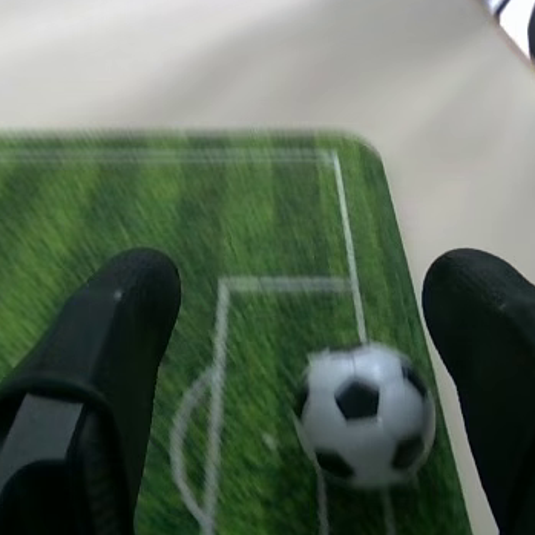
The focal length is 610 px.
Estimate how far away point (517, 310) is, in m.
0.077
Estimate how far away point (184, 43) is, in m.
0.242
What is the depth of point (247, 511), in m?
0.104
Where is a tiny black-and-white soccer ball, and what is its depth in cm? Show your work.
Pixel: (364, 405)
Edges: (353, 348), (377, 488)
Size in pixels = √((377 − 353)² + (488 − 348)²) = 142 px
Actual size ≈ 2.4 cm
Depth = focal length × actual size ÷ size in pixels = 610 × 2.4 ÷ 142 = 10.3 cm
